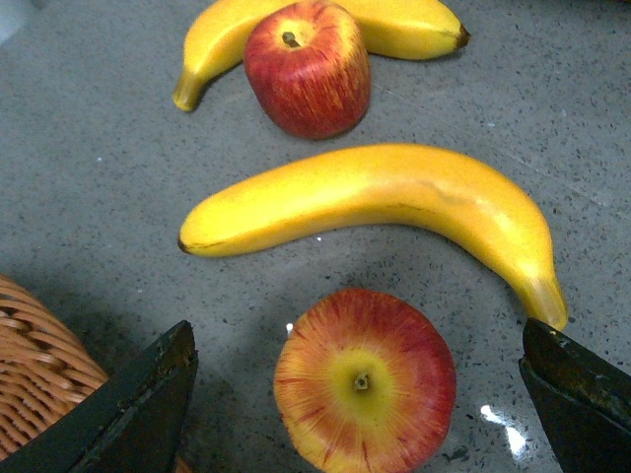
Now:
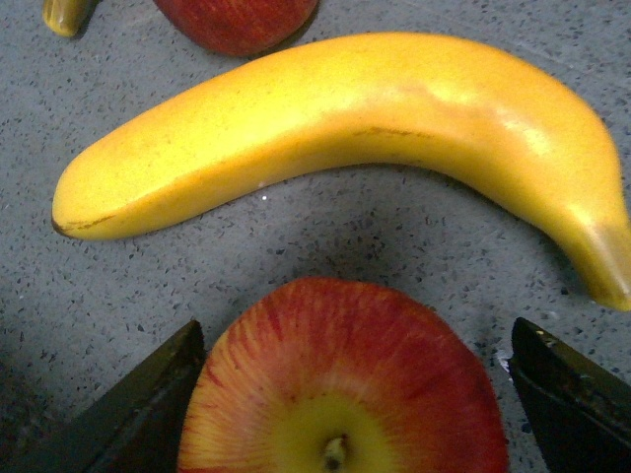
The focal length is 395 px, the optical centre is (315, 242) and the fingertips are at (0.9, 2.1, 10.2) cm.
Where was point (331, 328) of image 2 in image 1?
[366, 313]
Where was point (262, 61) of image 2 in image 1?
[333, 155]
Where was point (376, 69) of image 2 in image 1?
[404, 168]
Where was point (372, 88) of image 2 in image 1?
[400, 179]
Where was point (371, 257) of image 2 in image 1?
[390, 287]
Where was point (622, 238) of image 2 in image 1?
[549, 288]
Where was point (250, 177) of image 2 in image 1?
[314, 225]
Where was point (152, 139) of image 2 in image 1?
[257, 195]
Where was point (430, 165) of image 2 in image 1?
[434, 229]
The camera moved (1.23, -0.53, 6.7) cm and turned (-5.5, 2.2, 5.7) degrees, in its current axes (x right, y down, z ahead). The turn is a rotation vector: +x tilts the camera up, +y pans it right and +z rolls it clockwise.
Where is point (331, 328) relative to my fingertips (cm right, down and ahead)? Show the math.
Same point in image 1: (366, 313)
Lens distortion: small
Corrected for the turn = (366, 313) rotated by (5.5, -2.2, -5.7) degrees = (355, 270)
Disparity in y = 270 - 328 = -58 px
Pixels from centre = 270 - 242 = 28 px
Depth = (focal length · move down - pixels from centre · move ahead) / disparity = (395 · (-0.53) - 28 · 6.7) / (-58) = (-209.35 - 187.6) / (-58) = -396.95 / (-58) = 6.8 cm
Right of the camera = (x - centre x) · depth / focal length = (331 - 315) · 6.8 / 395 = 0.3 cm
Down from the camera = (y - centre y) · depth / focal length = (328 - 242) · 6.8 / 395 = 1.5 cm
Offset = (right, down, depth) - fingertips = (0.3, 1.5, 6.8) - (0.9, 2.1, 10.2) = (-0.6, -0.6, -3.4) cm
Would closing now pinch that exact spot? no
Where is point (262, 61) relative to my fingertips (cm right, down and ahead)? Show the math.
Same point in image 1: (333, 155)
Lens distortion: small
Corrected for the turn = (333, 155) rotated by (5.5, -2.2, -5.7) degrees = (307, 114)
Disparity in y = 114 - 61 = 53 px
Pixels from centre = 114 - 242 = -128 px
Depth = (focal length · move down - pixels from centre · move ahead) / disparity = (395 · (-0.53) - (-128) · 6.7) / 53 = (-209.35 - (-857.6)) / 53 = 648.25 / 53 = 12.2 cm
Right of the camera = (x - centre x) · depth / focal length = (262 - 315) · 12.2 / 395 = -1.6 cm
Down from the camera = (y - centre y) · depth / focal length = (61 - 242) · 12.2 / 395 = -5.6 cm
Offset = (right, down, depth) - fingertips = (-1.6, -5.6, 12.2) - (0.9, 2.1, 10.2) = (-2.5, -7.7, 2.0) cm
Would closing now pinch that exact spot? no
